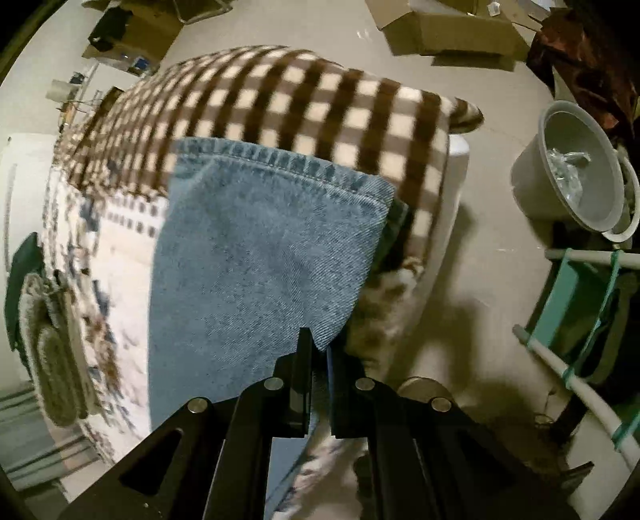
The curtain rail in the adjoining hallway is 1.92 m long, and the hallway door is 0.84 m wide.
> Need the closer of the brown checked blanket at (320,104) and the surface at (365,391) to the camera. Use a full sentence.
Between the brown checked blanket at (320,104) and the surface at (365,391), the one closer to the camera is the surface at (365,391).
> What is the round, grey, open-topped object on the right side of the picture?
A bin or bucket
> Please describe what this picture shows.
A black gripper reaches over a piece of blue denim lying on a brown and white checked cloth and patterned fabric, with a grey bin and cardboard boxes on the floor nearby.
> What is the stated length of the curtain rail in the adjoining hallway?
1.92 m
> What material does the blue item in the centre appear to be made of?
Denim fabric
